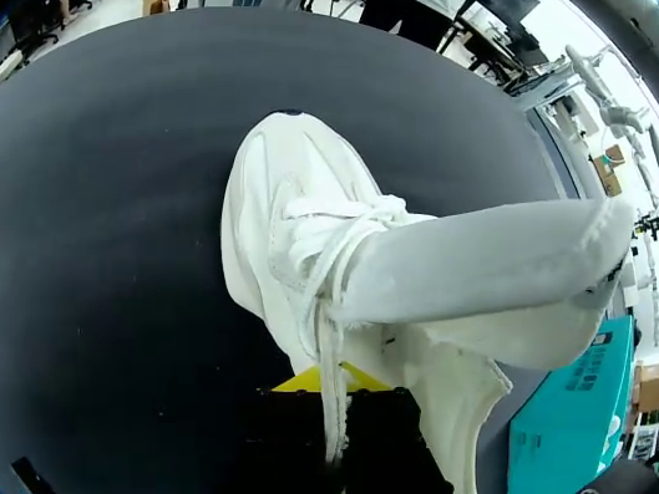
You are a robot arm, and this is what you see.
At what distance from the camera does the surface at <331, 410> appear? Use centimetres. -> 7.5 cm
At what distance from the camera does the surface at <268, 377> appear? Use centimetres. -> 14.9 cm
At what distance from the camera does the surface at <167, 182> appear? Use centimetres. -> 16.2 cm
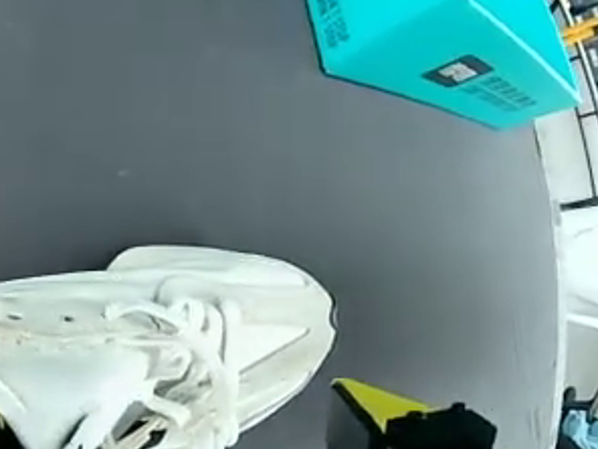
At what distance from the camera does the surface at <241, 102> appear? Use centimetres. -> 27.8 cm
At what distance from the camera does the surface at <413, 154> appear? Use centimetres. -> 39.7 cm
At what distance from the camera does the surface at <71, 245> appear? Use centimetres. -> 19.7 cm
